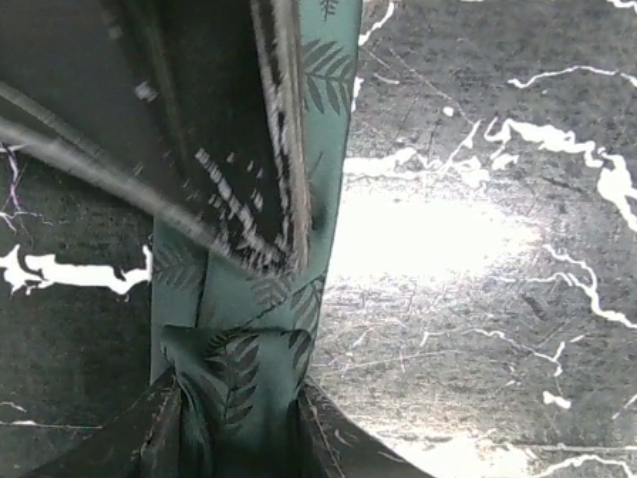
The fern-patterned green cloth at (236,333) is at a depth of 0.14 metres.
